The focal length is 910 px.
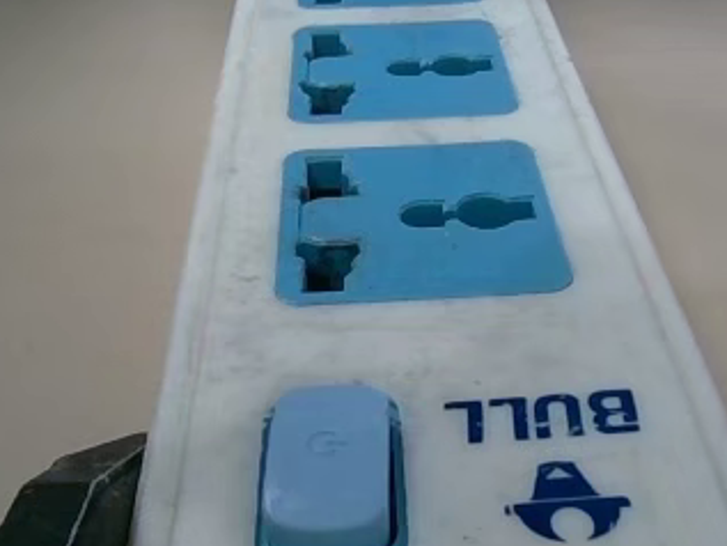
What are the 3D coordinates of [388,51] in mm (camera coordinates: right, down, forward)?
(4, -33, 139)

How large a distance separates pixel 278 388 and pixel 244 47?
3.09 inches

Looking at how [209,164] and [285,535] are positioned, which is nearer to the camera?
[285,535]

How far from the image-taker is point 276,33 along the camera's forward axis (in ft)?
0.482

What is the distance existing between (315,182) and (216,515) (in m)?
0.054

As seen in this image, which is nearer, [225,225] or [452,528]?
[452,528]

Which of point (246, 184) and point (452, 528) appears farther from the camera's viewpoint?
point (246, 184)

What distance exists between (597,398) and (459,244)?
27 mm

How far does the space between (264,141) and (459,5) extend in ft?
0.164

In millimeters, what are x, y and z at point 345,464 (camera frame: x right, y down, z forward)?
(-1, 15, 71)

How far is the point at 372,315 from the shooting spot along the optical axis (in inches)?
3.54

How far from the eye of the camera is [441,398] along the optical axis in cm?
8.0

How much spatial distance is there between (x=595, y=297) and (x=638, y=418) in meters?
0.017

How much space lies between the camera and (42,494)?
0.071m

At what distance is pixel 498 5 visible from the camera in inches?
5.99

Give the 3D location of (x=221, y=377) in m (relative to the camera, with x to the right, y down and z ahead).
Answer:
(-0.013, 0.010, 0.084)

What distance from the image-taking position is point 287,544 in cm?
6.7

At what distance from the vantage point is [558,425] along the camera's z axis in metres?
0.077

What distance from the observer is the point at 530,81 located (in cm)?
13.2

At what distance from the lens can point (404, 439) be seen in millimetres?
76

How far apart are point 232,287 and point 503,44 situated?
0.068 m
